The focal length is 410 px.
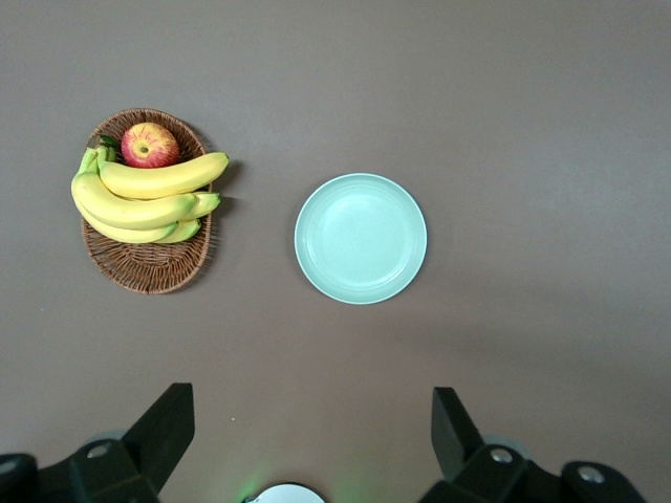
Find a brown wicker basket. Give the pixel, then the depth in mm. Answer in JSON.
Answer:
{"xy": [146, 267], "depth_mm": 654}

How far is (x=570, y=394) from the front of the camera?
0.652 metres

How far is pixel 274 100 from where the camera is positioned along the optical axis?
24.10 inches

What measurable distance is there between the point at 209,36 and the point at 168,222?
290mm

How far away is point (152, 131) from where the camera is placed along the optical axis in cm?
56.1

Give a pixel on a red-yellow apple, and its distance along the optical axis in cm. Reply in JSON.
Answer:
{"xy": [148, 145], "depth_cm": 56.1}

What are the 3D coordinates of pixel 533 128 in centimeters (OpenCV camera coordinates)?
(28.7, -18.9, 59.7)

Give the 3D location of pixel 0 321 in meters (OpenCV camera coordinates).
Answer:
(-0.583, 0.112, 0.694)

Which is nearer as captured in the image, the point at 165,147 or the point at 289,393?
the point at 165,147

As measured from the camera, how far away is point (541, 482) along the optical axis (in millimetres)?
101

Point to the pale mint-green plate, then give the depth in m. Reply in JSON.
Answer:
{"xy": [361, 239], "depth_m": 0.633}

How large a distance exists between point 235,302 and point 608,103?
64.1 cm

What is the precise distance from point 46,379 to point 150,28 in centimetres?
61.3

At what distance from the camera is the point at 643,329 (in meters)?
0.631

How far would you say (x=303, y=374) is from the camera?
0.677 metres

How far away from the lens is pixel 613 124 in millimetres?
590

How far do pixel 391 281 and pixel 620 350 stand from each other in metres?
0.380

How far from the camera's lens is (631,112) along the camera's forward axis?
0.586m

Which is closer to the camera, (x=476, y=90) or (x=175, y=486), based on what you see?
(x=476, y=90)

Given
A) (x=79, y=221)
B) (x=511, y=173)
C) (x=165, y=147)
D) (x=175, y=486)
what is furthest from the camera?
(x=175, y=486)
